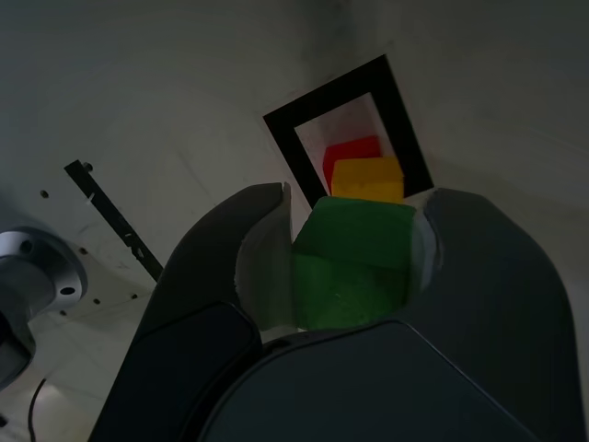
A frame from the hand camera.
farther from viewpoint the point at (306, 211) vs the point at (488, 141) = The point at (306, 211).
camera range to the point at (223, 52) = 0.26 m.
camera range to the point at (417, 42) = 0.23 m.
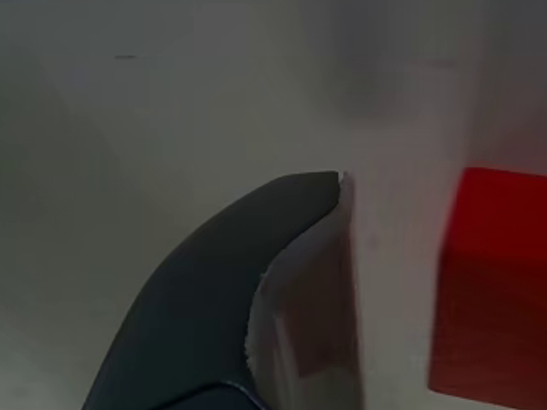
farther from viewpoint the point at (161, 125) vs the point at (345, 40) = The point at (161, 125).
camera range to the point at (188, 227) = 0.20 m.
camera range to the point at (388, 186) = 0.17 m.
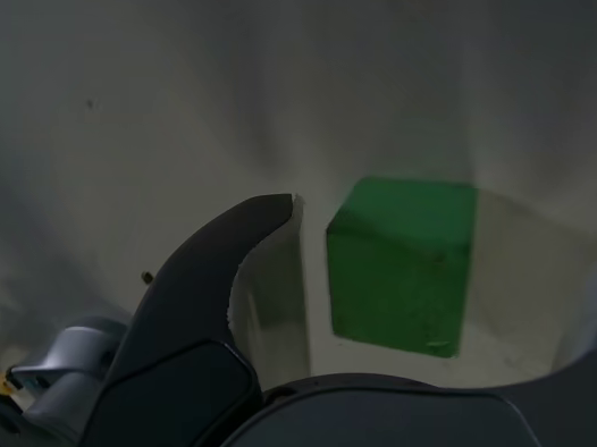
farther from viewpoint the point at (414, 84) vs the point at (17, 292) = The point at (17, 292).
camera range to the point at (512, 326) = 0.17 m.
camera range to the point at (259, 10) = 0.15 m.
